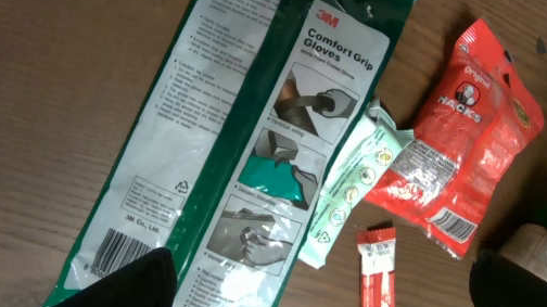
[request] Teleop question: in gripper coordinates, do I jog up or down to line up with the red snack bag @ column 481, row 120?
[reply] down
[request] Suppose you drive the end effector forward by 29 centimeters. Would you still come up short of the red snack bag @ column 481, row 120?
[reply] nope
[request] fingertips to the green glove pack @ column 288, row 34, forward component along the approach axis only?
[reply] 17 centimeters
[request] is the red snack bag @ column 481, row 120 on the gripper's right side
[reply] yep
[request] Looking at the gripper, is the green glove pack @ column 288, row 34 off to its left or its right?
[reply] left
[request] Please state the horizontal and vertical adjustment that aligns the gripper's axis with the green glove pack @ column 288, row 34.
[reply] left by 2 centimeters, then up by 4 centimeters
